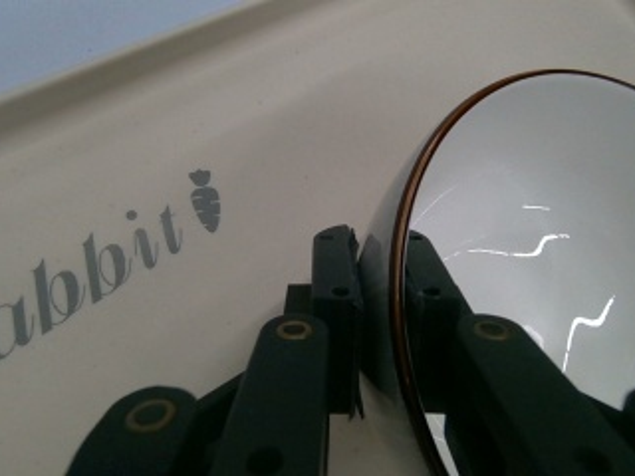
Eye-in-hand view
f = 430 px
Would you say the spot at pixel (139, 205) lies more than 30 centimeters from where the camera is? No.
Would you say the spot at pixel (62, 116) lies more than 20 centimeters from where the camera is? No.
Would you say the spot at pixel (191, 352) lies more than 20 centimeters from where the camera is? No.
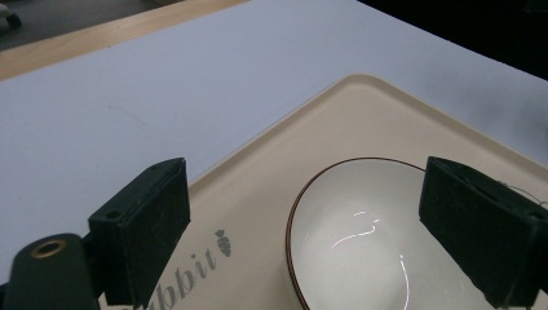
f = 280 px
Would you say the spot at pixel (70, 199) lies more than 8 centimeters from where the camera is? Yes.
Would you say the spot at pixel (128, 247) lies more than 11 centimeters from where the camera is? No.
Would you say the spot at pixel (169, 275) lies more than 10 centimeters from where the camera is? Yes.
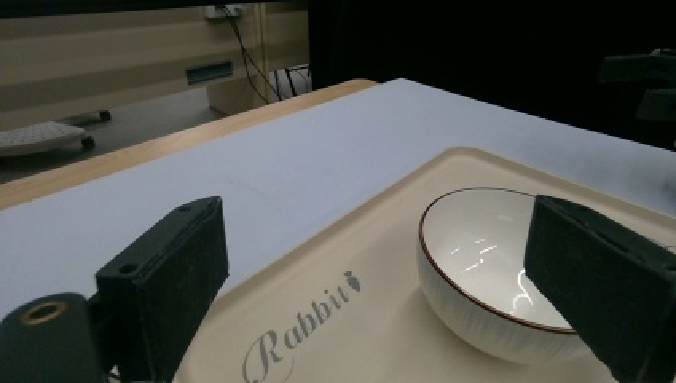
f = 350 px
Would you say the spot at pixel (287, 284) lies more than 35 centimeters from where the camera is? No.
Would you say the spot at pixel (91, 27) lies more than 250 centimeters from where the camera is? No.
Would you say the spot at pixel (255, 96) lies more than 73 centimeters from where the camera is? Yes.
